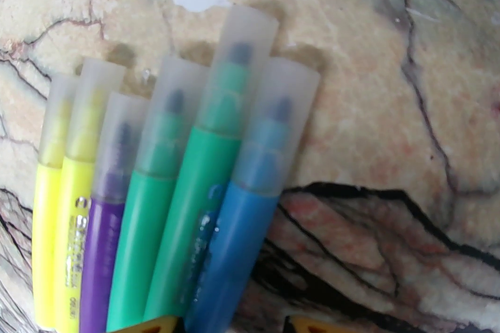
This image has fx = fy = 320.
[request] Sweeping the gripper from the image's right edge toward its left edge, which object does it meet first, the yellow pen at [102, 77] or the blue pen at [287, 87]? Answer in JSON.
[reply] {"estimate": "the blue pen"}
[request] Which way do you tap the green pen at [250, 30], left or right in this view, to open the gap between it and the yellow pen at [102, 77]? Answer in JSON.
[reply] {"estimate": "right"}
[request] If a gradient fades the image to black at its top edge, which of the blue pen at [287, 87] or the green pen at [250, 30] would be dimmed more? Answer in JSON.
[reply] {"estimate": "the green pen"}
